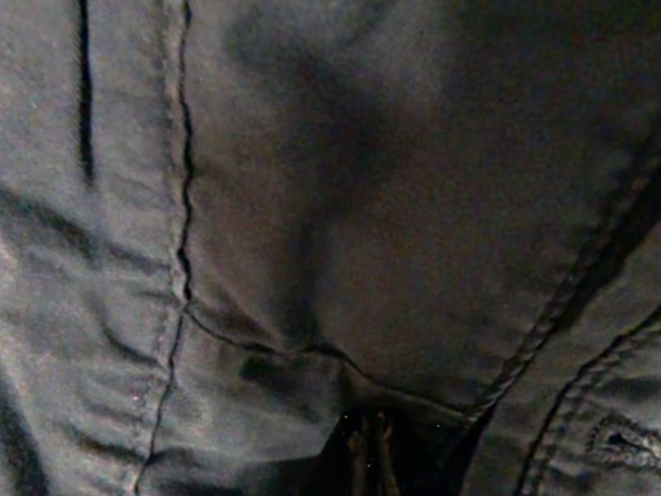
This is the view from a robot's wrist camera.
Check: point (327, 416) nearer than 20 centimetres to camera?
yes

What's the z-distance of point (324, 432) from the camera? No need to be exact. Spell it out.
ten centimetres

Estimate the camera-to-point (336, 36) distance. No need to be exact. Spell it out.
seven centimetres

